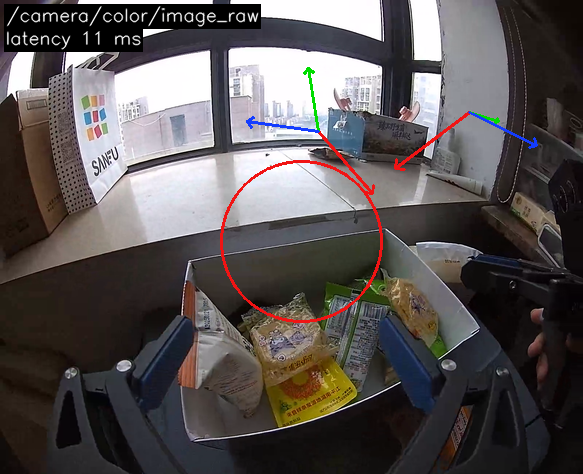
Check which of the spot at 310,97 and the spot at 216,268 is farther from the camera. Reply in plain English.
The spot at 310,97, it's more distant.
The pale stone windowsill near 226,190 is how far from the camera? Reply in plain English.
16.3 inches.
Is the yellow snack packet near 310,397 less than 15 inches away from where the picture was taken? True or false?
true
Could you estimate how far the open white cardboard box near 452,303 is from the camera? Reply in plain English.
Close to 8.0 inches.
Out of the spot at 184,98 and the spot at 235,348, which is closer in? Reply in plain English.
That would be the spot at 235,348.
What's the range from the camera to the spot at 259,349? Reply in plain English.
8.7 inches, roughly.
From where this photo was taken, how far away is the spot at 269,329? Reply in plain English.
The spot at 269,329 sits about 9.3 inches away.
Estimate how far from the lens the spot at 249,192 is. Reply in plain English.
Estimated at 15.8 inches.
